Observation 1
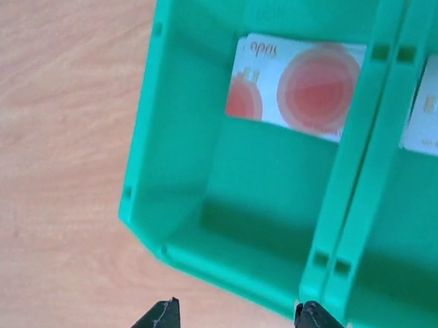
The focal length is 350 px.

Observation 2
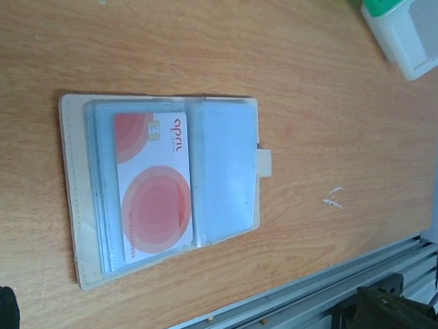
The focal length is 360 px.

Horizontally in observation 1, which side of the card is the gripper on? Left
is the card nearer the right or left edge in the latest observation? Left
